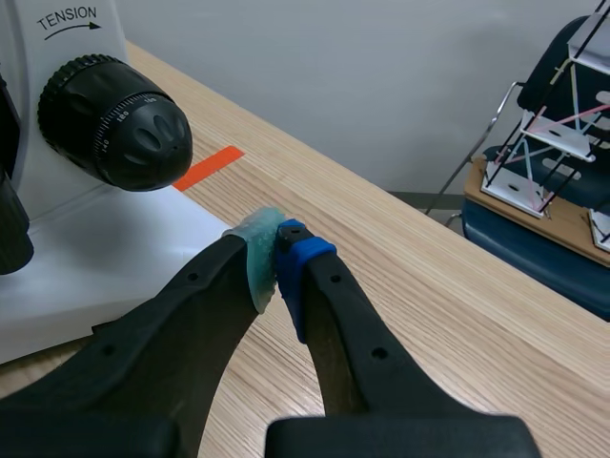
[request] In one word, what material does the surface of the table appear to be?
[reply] Wood
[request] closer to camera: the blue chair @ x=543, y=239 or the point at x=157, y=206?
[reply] point at x=157, y=206
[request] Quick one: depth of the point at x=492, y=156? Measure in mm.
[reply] 1042
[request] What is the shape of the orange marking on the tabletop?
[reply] The orange marking is a narrow, straight strip.
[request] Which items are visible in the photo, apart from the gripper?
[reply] The photo shows a white device with a black dial, a table with an orange strip, dark blue seating, and a structure of thin rods and white pieces.
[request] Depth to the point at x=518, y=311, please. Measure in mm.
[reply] 324
